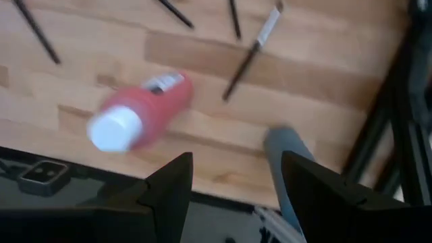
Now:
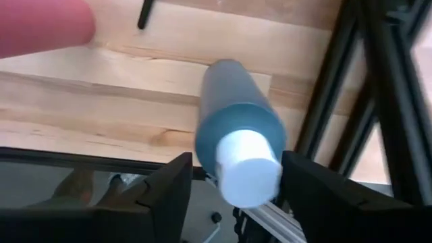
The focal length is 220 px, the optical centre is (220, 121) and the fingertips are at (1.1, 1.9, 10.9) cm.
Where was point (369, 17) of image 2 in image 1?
[398, 116]
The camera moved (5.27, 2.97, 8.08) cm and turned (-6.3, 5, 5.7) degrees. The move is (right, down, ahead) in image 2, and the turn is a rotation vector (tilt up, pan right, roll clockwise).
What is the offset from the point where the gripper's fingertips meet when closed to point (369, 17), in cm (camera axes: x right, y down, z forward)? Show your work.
In image 1: (398, 116)
Lens distortion: small
With the camera's turn undone = (398, 116) rotated by (6.3, -5, -5.7) degrees = (368, 77)
Parallax in y = 77 - 17 = 60 px
Pixels from centre = 77 - 121 = -44 px
Depth = (focal length * move down - pixels from centre * move ahead) / parallax = (220 * 2.97 - (-44) * 8.08) / 60 = (653.4 - (-355.52)) / 60 = 1008.92 / 60 = 16.8 cm
Right of the camera: about 11.6 cm
Down from the camera: about -8.1 cm
From the fingertips = (right, down, depth) - fingertips = (11.6, -8.1, 16.8) - (1.1, 1.9, 10.9) = (10.5, -10.0, 5.9) cm
Between the fingers? no
